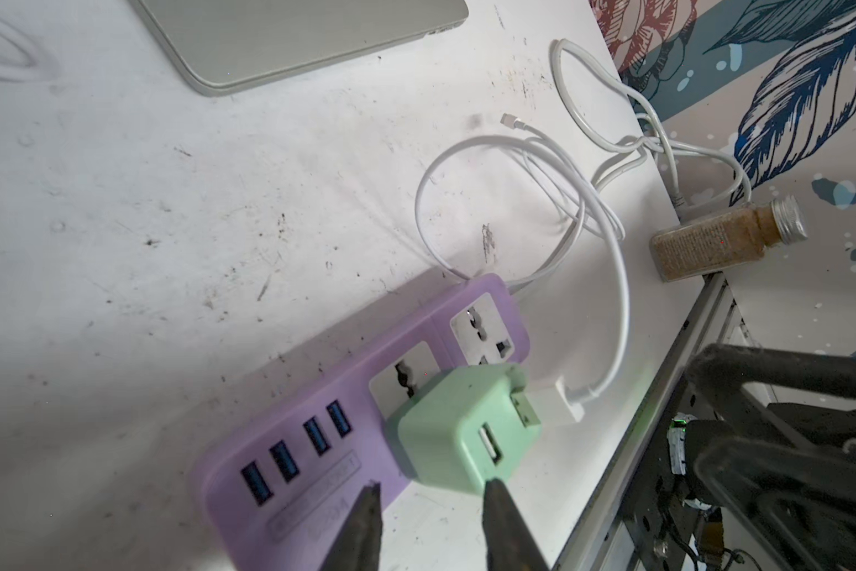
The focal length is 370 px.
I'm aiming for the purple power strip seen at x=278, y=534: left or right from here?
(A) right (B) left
B
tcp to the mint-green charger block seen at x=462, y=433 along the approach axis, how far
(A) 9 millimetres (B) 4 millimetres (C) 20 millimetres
C
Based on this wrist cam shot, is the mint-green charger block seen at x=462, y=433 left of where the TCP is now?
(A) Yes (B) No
B
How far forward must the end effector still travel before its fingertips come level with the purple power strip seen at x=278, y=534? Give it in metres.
0.009 metres.
